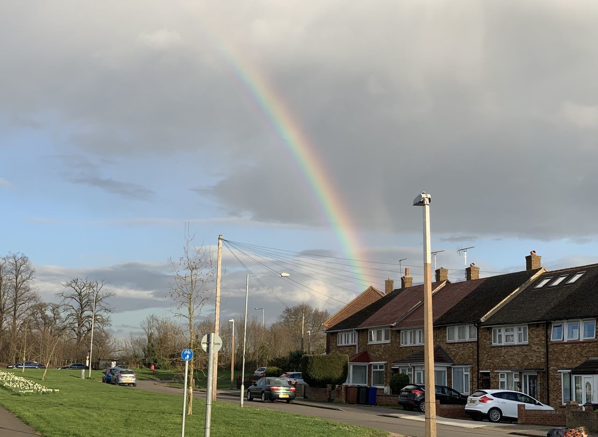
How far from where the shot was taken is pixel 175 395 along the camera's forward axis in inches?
1572

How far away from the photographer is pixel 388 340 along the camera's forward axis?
172ft

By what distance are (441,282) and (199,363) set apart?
104ft

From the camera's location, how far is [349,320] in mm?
61500

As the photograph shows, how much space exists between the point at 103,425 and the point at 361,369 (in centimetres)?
3705

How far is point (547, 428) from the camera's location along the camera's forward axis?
91.6 ft

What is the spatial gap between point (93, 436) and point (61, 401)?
44.6 feet

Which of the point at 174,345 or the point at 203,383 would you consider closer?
the point at 174,345

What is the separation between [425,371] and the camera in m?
16.6

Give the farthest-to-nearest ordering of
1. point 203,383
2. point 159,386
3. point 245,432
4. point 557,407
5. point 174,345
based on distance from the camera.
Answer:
1. point 203,383
2. point 159,386
3. point 557,407
4. point 174,345
5. point 245,432

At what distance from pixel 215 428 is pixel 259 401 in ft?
74.2

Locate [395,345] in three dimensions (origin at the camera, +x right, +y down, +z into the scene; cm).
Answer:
(753, 990, 5119)

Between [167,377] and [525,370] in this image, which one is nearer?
[525,370]

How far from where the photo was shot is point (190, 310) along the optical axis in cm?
2533

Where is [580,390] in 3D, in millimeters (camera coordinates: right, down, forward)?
(14513, 8862, 33750)

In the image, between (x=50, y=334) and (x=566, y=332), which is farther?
(x=50, y=334)

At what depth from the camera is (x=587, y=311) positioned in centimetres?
3478

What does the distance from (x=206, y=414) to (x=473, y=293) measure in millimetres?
36775

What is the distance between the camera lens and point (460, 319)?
44.1m

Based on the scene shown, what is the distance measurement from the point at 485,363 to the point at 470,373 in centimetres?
162

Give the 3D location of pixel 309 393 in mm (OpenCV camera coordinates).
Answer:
(825, 13177, 49250)

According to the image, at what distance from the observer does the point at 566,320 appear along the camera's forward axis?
35.9 metres

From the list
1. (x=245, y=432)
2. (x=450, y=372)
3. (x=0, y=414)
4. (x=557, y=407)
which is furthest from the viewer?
(x=450, y=372)
